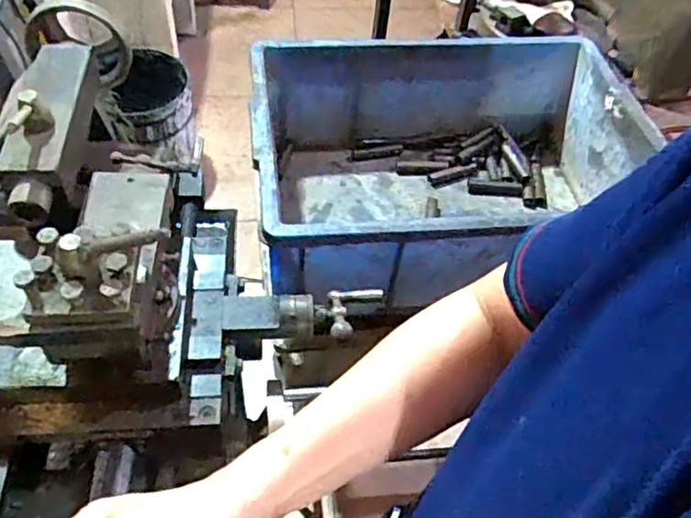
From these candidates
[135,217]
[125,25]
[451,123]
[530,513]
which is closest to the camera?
[530,513]

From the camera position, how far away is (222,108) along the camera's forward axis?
2177 millimetres

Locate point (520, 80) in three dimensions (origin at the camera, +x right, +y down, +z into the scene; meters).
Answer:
(0.256, -0.261, 0.908)

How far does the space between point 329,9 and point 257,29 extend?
33.3 cm

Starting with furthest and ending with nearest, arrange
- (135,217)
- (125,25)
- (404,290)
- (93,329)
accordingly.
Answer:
(125,25) → (404,290) → (135,217) → (93,329)

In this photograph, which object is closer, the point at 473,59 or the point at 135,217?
the point at 135,217

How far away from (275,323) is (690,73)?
3.232ft

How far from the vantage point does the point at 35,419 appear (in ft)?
1.596

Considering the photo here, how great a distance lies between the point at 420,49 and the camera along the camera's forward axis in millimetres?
851

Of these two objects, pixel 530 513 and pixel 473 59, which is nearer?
pixel 530 513

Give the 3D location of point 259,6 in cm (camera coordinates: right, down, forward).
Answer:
(-34.9, -102.8, 252.2)

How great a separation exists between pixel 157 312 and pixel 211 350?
0.183ft

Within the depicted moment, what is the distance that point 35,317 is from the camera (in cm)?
41.0

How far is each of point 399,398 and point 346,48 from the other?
0.585m

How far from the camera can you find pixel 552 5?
100.3 centimetres

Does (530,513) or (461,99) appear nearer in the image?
(530,513)

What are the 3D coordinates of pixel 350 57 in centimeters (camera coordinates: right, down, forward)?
(0.7, -27.3, 83.8)

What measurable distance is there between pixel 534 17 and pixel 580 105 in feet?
0.593

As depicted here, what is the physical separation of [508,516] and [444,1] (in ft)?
4.104

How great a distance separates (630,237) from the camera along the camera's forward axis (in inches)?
10.34

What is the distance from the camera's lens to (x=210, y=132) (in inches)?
81.33

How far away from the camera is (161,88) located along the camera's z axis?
1.751m

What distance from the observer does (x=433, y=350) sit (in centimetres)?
37.9
